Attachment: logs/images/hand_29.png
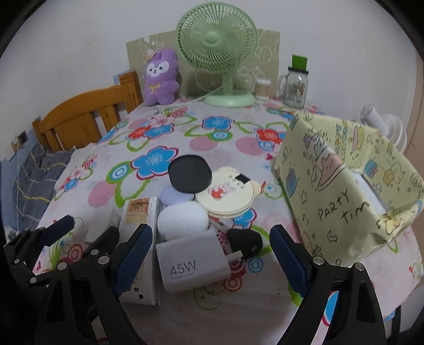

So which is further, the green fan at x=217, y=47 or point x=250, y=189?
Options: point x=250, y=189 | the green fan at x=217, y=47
the green fan at x=217, y=47
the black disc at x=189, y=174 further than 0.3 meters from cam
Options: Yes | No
No
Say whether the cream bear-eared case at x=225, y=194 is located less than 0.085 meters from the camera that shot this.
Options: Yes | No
No
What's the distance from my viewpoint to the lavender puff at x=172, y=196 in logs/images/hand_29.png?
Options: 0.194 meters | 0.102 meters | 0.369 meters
0.194 meters
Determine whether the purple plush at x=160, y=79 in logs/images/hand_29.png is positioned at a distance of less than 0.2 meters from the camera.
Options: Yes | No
No
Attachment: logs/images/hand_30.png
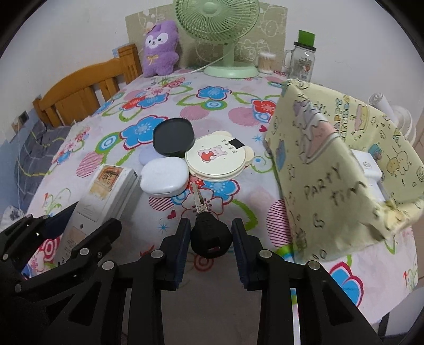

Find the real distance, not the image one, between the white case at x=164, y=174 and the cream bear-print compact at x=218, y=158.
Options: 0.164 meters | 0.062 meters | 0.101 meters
0.062 meters
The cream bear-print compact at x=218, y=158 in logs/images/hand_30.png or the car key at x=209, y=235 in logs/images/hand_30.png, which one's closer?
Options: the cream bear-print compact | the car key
the car key
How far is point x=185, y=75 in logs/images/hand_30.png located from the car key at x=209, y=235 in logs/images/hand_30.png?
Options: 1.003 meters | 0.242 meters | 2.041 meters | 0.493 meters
0.493 meters
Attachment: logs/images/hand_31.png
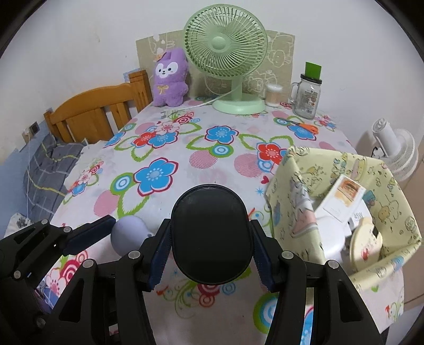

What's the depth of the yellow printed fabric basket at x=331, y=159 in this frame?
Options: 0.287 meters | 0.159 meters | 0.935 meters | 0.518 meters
0.159 meters
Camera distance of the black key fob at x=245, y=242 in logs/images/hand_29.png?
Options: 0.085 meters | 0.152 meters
0.152 meters
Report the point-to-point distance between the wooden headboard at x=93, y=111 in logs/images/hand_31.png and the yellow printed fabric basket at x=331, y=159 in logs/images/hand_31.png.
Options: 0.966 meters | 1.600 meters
0.966 meters
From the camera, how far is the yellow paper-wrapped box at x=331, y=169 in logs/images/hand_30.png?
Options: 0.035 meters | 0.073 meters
0.073 meters
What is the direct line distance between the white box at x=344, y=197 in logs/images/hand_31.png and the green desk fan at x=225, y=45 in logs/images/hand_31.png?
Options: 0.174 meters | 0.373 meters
0.373 meters
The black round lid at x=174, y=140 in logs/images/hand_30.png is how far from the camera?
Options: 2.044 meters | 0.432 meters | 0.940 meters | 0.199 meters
0.199 meters
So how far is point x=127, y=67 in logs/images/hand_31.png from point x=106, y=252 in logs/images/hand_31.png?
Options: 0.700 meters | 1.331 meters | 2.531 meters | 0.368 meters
0.700 meters
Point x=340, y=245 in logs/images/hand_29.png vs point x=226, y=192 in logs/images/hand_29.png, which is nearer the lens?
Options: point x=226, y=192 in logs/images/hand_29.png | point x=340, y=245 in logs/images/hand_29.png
point x=340, y=245 in logs/images/hand_29.png
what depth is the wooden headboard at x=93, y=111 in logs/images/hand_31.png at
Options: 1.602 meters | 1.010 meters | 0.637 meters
0.637 meters
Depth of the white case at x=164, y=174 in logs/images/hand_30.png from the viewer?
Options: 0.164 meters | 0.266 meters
0.164 meters
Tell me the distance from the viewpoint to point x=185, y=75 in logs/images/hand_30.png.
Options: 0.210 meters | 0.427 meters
0.427 meters
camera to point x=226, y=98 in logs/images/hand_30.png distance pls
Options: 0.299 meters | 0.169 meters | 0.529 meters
0.299 meters
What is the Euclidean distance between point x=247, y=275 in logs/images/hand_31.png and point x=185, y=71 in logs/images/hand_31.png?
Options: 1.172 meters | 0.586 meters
0.586 meters
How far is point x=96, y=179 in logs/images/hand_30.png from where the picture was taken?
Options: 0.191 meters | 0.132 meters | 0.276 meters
0.132 meters
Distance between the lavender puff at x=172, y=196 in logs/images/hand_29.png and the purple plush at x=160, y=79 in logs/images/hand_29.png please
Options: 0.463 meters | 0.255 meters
0.463 meters
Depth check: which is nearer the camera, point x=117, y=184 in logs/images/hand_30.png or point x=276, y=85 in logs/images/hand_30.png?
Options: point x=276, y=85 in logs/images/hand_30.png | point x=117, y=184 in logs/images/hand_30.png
point x=117, y=184 in logs/images/hand_30.png
